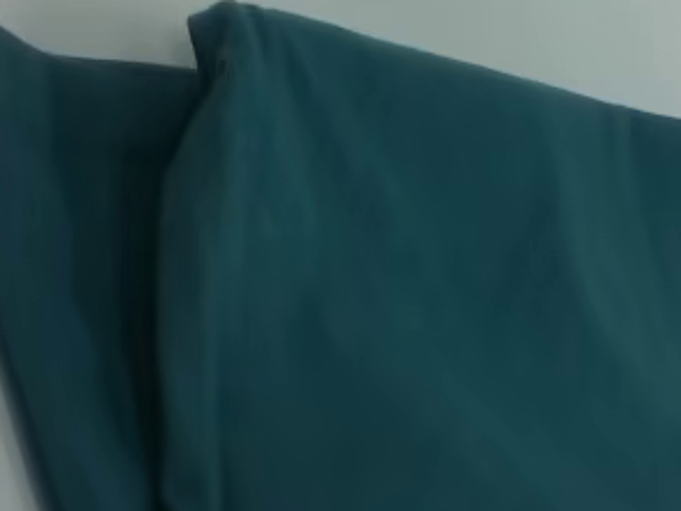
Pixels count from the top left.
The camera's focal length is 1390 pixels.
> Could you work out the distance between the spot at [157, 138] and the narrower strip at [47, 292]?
Approximately 5.0 cm.
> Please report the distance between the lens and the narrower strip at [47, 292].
25.5 cm, roughly.
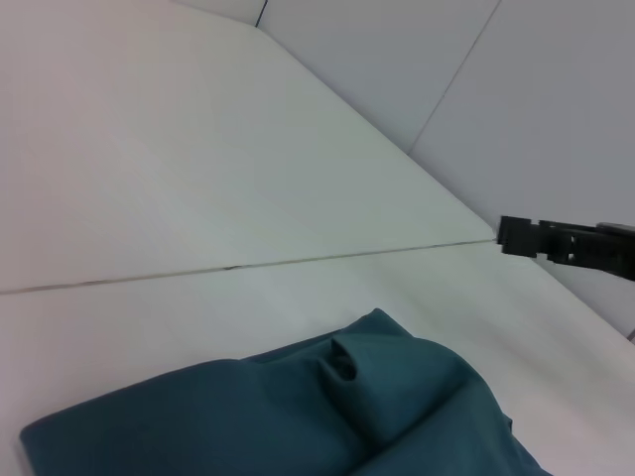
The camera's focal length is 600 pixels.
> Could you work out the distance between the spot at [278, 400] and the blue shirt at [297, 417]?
Approximately 1.4 cm.
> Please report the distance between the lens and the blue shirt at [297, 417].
34.0 cm, roughly.
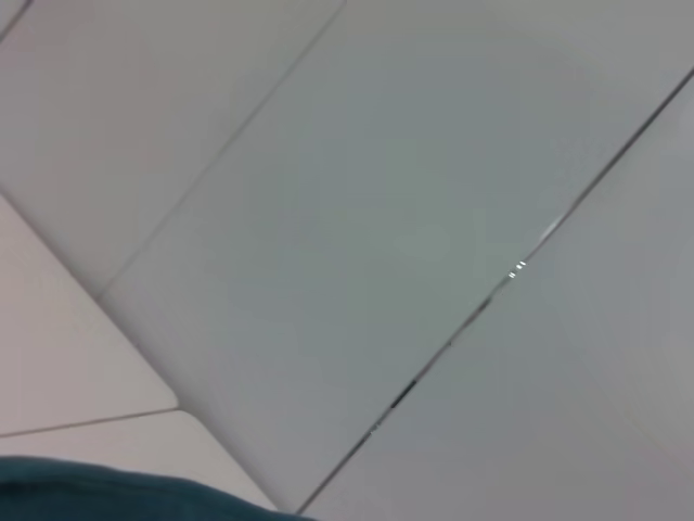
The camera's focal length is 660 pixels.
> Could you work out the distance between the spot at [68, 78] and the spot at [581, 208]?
Approximately 71.2 cm.
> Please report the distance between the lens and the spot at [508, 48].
76.7 cm, roughly.
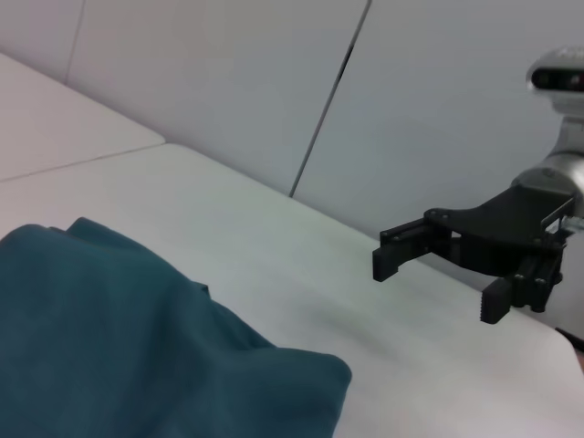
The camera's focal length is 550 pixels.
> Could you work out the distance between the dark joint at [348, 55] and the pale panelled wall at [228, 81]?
Approximately 17.0 cm.
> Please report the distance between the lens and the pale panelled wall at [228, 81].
77.0 cm, roughly.
